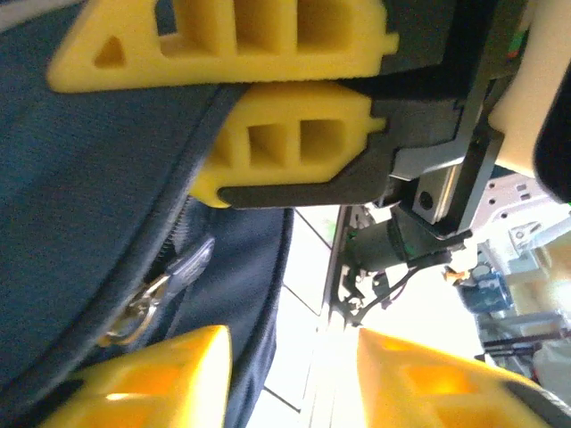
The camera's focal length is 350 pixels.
1. camera to pixel <228, 43> distance pls
(Unit: cm) Leave out the unit.
6.3
2. Let me check the distance from pixel <228, 43> to pixel <397, 176>. (Unit: cm) Leave out the unit.
4.8
3. Pixel <239, 105> — depth in cm? Leave out the unit.
7.0
4. How far is pixel <277, 176> from pixel <127, 374> in cm? Leave out the unit.
5.0
